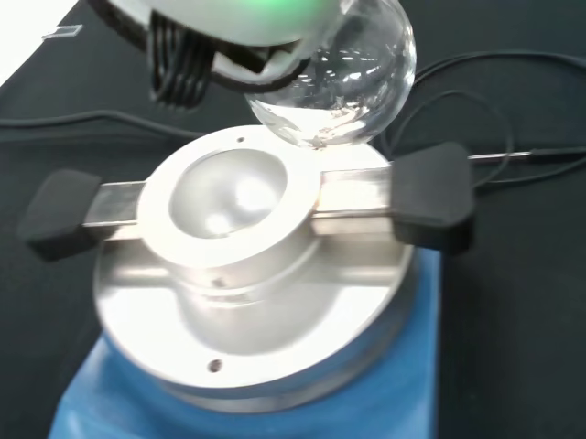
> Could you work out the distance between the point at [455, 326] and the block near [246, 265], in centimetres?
That's roughly 14.3 centimetres.
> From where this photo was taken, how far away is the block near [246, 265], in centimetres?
It's roughly 20.9 centimetres from the lens.
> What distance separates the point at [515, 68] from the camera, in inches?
Somewhere near 16.8 inches.
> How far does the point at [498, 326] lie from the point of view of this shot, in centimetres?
The camera is 29.5 centimetres from the point at [498, 326].
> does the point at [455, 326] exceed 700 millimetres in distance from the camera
No.
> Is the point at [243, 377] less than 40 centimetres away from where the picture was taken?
Yes.
